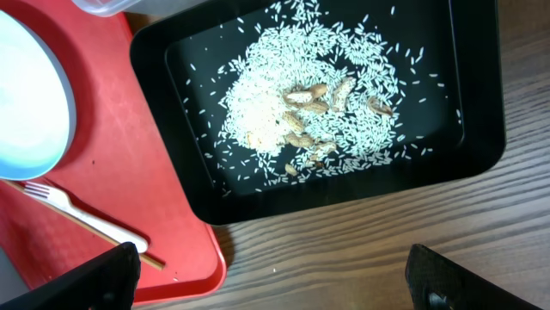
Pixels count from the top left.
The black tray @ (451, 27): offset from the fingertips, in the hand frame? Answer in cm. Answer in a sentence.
Go 14.2 cm right, 7.2 cm up and 17.2 cm forward.
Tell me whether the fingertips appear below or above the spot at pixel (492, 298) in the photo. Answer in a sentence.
In the photo, the fingertips are above the spot at pixel (492, 298).
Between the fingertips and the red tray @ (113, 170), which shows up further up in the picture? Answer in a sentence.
The red tray @ (113, 170) is further up in the picture.
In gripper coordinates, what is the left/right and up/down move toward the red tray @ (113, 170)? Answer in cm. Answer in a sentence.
The in-plane displacement from the gripper axis to the red tray @ (113, 170) amounts to 18.1 cm left and 7.6 cm down.
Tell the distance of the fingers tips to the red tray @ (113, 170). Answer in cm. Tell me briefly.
About 28.3 cm from the red tray @ (113, 170).
